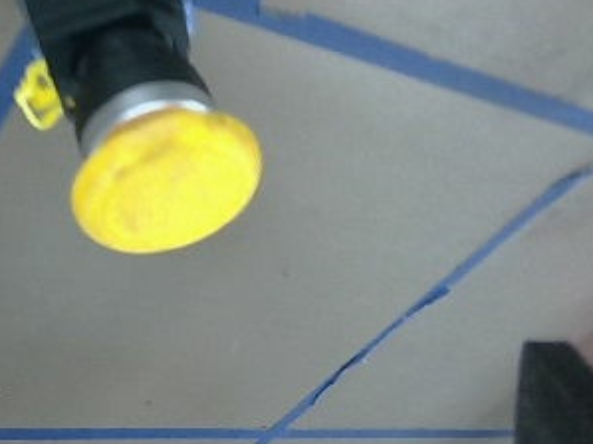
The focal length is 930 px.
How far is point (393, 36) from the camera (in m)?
0.28
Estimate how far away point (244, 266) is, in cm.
35.9
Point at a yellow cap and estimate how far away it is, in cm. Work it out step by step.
Location: (175, 171)
Opposite edges: (73, 211), (258, 149)
Apparent size = √((258 - 73)² + (211 - 149)²) = 195 px
Physical size ≈ 3.7 cm
Distance from the camera = focal length × physical size / apparent size = 930 × 3.7 / 195 = 17.6 cm
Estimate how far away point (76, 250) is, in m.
0.32
